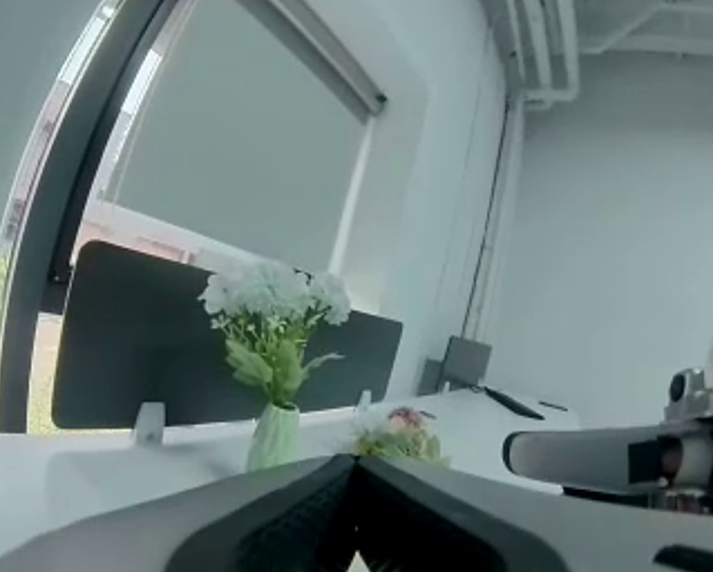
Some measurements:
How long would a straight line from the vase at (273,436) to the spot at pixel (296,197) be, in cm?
69.5

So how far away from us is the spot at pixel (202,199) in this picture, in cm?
67.4

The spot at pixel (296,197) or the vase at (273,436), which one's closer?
vase at (273,436)

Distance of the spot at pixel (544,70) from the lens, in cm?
175.0

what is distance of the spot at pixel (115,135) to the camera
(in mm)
558

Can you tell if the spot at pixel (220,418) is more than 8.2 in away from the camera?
Yes.

